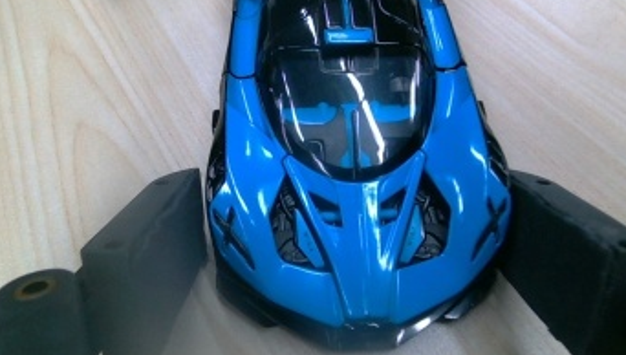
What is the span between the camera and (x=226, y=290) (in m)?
0.086

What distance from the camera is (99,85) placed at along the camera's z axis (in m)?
0.134

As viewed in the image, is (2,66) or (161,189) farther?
(2,66)

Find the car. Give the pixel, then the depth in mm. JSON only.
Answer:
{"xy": [348, 160], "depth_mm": 77}

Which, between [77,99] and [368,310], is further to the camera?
[77,99]

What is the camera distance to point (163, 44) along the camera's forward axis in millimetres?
143

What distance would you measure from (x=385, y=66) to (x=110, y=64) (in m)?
0.105

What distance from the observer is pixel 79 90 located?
0.436 ft

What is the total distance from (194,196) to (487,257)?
6.1cm

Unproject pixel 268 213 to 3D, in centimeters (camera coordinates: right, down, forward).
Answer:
(-0.8, 0.7, 7.6)

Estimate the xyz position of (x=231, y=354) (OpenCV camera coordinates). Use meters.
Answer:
(-0.019, 0.042, 0.094)

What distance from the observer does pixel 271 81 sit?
0.270 feet

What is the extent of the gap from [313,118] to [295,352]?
2.19 inches

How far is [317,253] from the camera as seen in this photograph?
0.075m

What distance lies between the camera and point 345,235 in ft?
0.243

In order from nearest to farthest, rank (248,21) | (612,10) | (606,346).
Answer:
(606,346)
(248,21)
(612,10)

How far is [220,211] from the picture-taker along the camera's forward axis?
0.252ft

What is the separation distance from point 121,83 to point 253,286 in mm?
96
